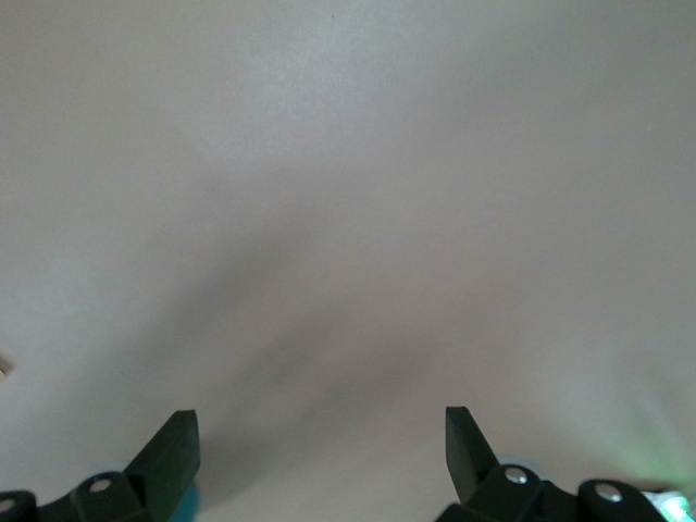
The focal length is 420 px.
**What's the depth of the point at [493, 419] in this frame?
a) 49.4 cm
b) 26.0 cm**
a) 49.4 cm

**State how much farther from the camera the point at [524, 449] is than the point at [284, 364].
a) 8.0 cm
b) 5.4 cm**
a) 8.0 cm

**Please tell me the depth of the point at [143, 370] as seen from the camera.
a) 41.3 cm
b) 121.4 cm
c) 208.0 cm
d) 70.8 cm**
a) 41.3 cm

**Please report the distance between the lens and the point at [625, 110].
a) 41.3 cm
b) 26.6 cm**
a) 41.3 cm

